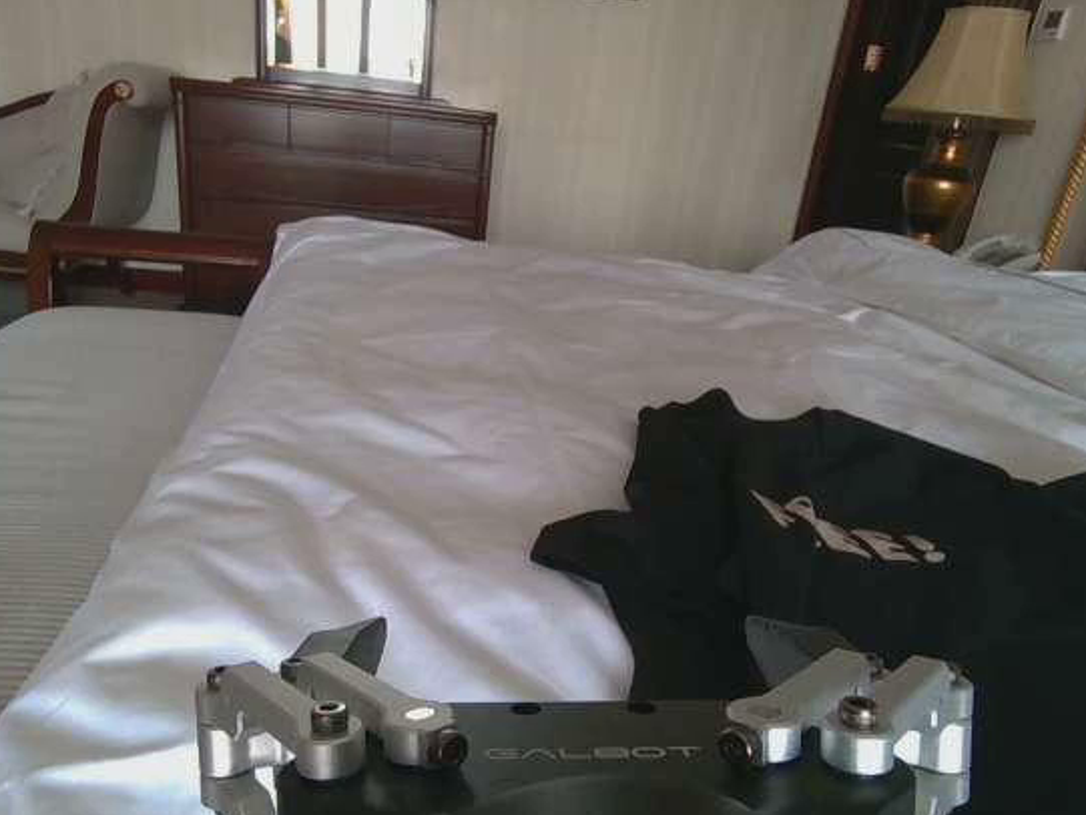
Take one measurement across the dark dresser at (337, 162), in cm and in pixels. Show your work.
Actual size ≈ 114.1 cm
Edge pixels: (177, 154), (488, 171)
Size in pixels = √((488 − 177)² + (171 − 154)²) = 311 px
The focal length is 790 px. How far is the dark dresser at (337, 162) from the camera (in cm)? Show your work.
Depth = focal length × actual size ÷ size in pixels = 790 × 114.1 ÷ 311 = 289.8 cm
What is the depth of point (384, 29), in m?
3.206
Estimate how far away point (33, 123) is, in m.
3.055
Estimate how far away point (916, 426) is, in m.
0.855
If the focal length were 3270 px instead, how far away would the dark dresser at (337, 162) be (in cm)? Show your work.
Depth = focal length × actual size ÷ size in pixels = 3270 × 114.1 ÷ 311 = 1199.7 cm
